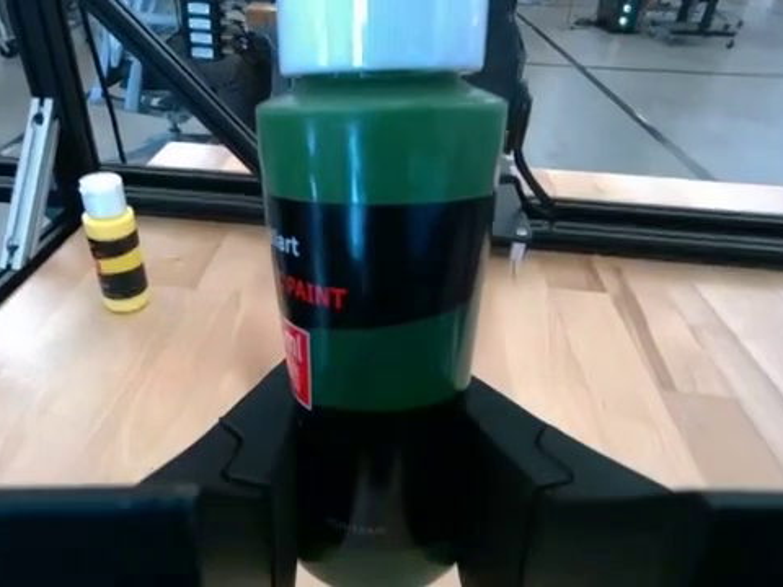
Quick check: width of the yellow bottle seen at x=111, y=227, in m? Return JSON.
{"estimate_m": 0.032}

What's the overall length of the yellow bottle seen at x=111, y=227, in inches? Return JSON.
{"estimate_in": 4.0}

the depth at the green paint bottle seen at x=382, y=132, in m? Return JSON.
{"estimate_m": 0.059}

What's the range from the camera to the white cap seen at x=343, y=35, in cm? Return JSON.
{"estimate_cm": 6.0}

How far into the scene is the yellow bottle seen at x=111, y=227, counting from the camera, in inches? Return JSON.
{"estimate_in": 14.0}

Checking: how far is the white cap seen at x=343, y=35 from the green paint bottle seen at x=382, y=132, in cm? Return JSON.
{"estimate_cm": 1.3}

